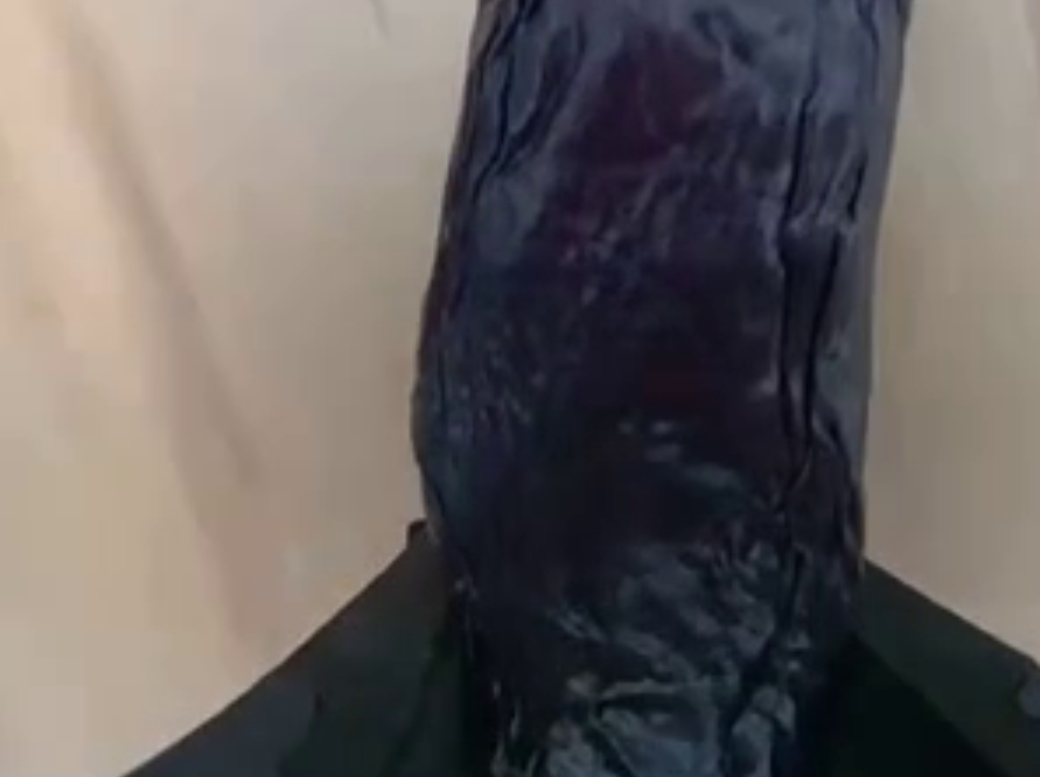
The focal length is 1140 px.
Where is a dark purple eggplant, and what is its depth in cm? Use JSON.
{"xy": [663, 260], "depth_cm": 7.7}
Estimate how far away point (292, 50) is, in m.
0.11
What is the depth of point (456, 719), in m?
0.08
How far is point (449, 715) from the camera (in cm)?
7.9
